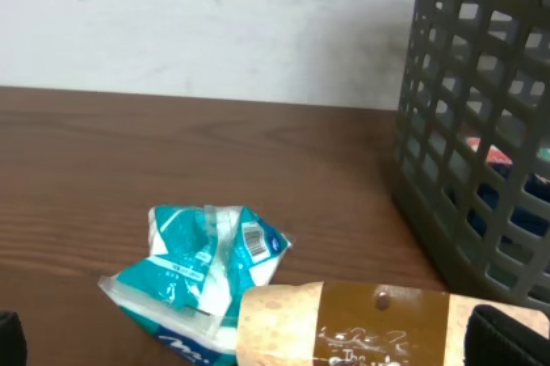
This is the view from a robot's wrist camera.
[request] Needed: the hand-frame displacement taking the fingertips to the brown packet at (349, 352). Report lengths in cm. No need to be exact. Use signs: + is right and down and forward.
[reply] [7, 11, 9]
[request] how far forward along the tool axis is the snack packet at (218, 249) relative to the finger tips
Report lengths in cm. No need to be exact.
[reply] 15
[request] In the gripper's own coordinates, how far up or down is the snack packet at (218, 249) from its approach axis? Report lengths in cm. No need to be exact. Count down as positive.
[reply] 8
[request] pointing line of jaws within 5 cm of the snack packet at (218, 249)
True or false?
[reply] false
